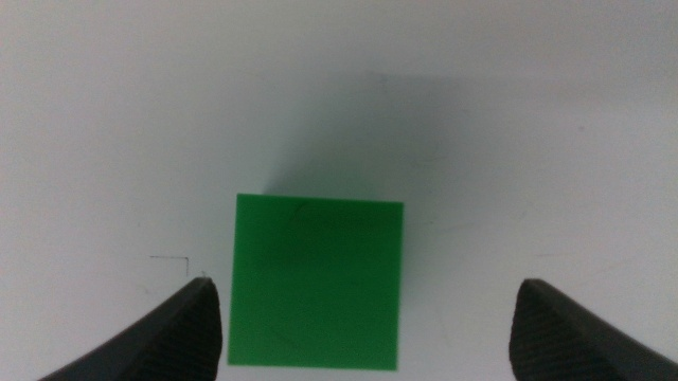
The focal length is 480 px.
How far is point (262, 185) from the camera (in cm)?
18.4
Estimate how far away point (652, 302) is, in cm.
19.4
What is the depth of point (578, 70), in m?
0.193
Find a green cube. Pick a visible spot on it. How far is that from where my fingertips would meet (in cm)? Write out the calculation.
Where the fingertips would meet: pixel (365, 317), depth ~ 11.9 cm
Green cube: pixel (316, 294), depth ~ 14.3 cm
Ahead = object depth - fingertip depth = 14.3 - 11.9 = 2.4 cm
Right of the fingertips ~ -1.3 cm
Down from the fingertips ~ 0.0 cm
Straight-line distance = sqrt(ahead**2 + right**2 + down**2) = sqrt(2.4**2 + (-1.3)**2 + 0.0**2) = 2.7 cm
